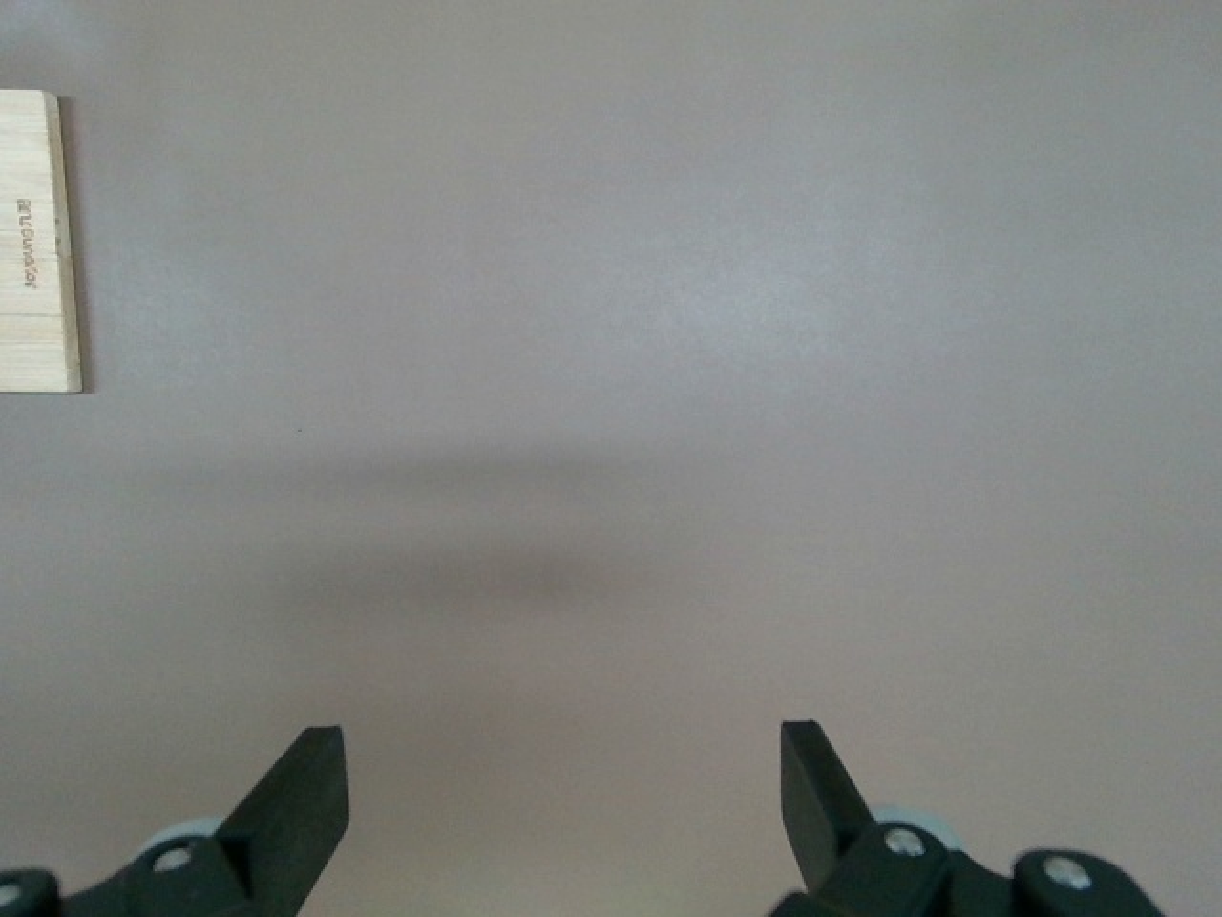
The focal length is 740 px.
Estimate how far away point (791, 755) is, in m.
0.142
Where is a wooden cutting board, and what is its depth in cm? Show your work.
Position in the image: (41, 352)
Edge pixels: (41, 92), (41, 390)
Apparent size = 390 - 92 = 298 px
True size ~ 23.3 cm
Depth = focal length * true size / apparent size = 740 * 23.3 / 298 = 57.9 cm
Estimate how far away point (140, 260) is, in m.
0.609
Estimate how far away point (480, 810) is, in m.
0.671
